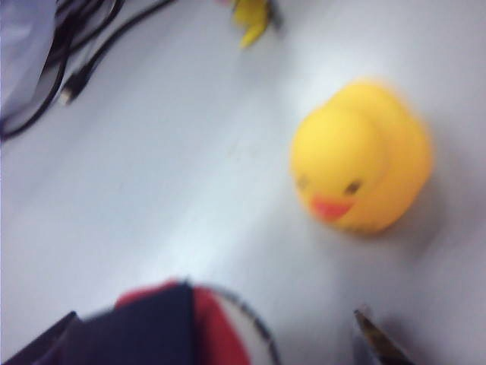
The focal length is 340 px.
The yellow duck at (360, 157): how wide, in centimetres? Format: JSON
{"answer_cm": 4.6}
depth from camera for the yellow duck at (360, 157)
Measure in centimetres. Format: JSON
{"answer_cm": 9.1}
